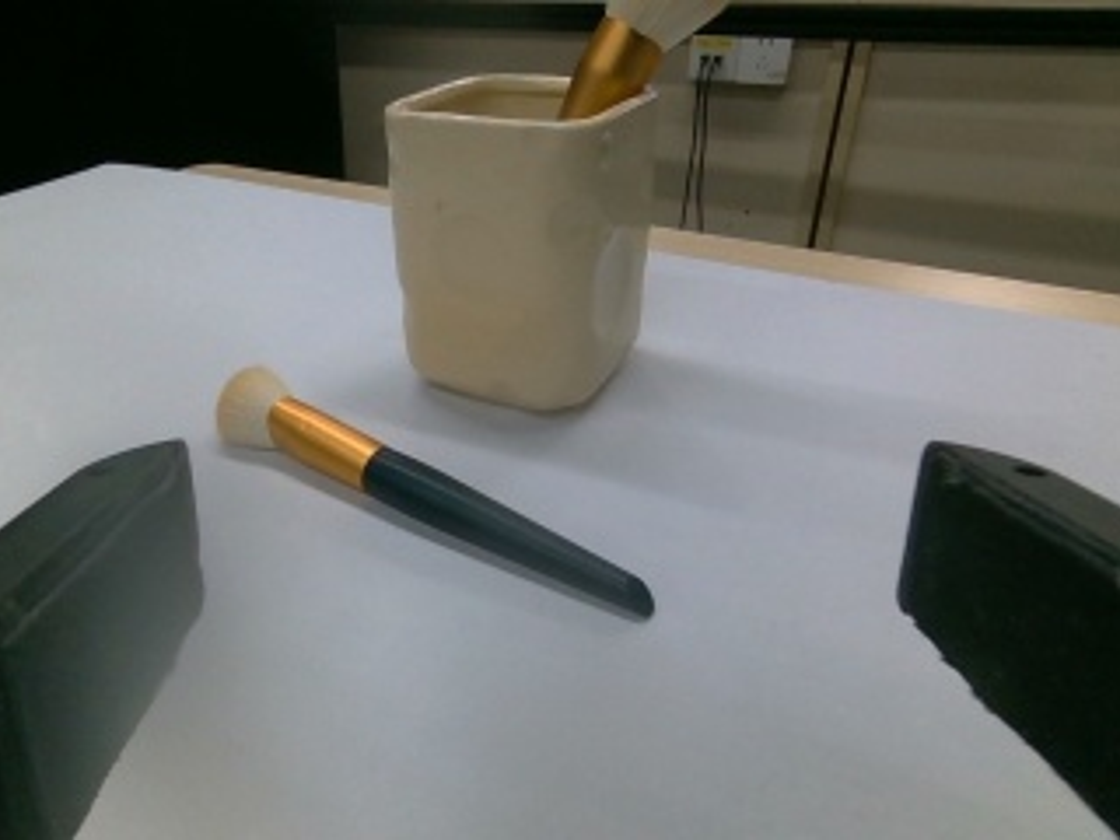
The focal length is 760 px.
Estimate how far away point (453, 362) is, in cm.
29.2
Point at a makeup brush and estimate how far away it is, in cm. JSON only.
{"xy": [264, 421], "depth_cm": 26.7}
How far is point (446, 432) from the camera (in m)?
0.285
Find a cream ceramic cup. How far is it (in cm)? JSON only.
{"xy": [523, 183], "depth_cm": 24.1}
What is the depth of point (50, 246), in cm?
48.2
